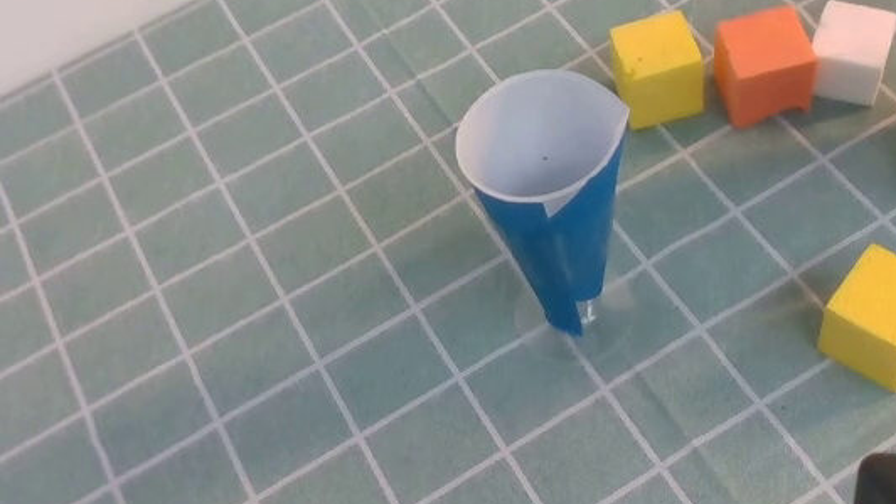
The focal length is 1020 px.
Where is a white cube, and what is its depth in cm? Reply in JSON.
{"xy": [851, 42], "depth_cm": 46.1}
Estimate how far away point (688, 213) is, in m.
0.458
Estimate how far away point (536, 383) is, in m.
0.425
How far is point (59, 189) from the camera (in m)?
0.512
